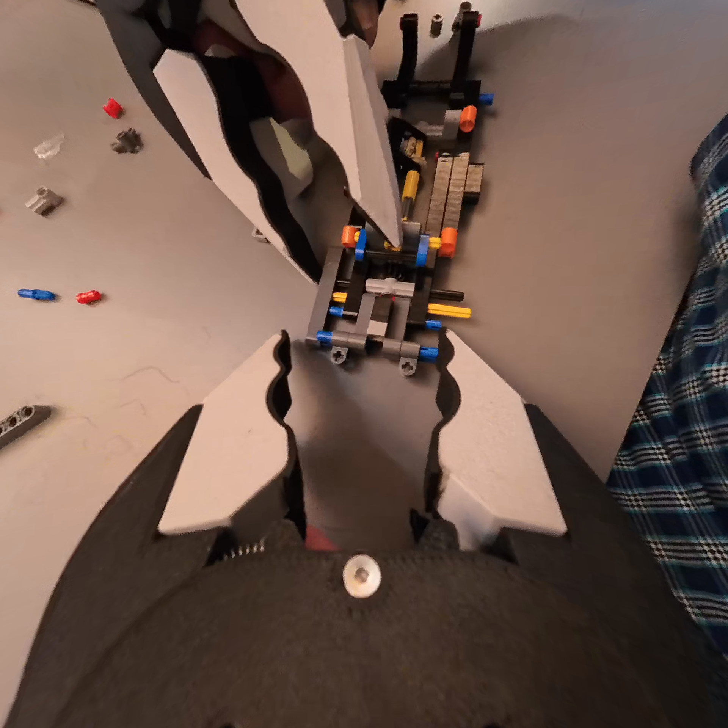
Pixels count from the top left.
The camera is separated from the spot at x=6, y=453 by 153mm.
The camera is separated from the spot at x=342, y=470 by 141mm.
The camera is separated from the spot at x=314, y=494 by 140mm.
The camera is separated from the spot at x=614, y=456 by 135mm.
